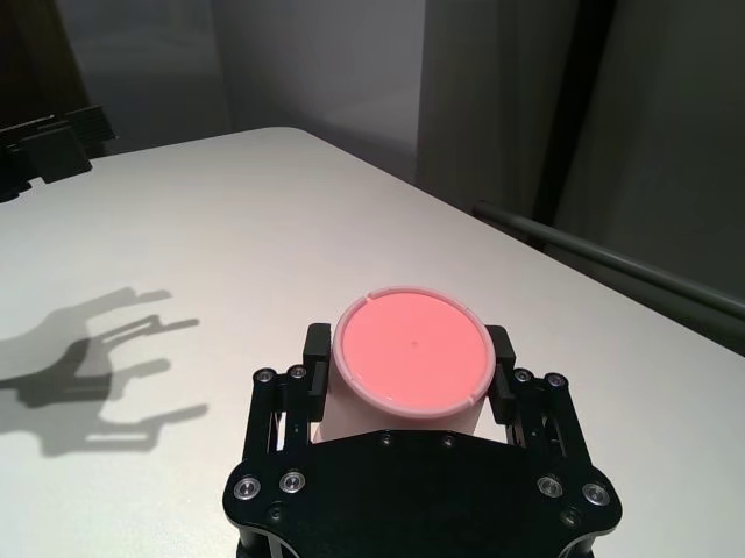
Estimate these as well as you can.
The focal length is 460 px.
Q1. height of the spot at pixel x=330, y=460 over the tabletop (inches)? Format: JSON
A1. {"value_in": 4.6}

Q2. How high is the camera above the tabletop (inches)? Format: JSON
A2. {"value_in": 8.5}

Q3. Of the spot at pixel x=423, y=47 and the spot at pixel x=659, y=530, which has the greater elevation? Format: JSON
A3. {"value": "spot at pixel x=423, y=47"}

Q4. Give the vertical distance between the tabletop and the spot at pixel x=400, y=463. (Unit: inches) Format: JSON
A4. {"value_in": 4.6}

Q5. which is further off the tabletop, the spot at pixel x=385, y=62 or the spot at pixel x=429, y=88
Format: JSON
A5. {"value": "spot at pixel x=385, y=62"}

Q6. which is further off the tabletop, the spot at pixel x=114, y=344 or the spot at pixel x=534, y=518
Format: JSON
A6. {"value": "spot at pixel x=534, y=518"}

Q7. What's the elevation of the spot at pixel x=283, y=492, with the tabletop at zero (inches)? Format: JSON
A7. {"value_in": 4.6}

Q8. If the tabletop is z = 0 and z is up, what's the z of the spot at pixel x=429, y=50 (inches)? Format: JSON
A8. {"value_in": 5.2}

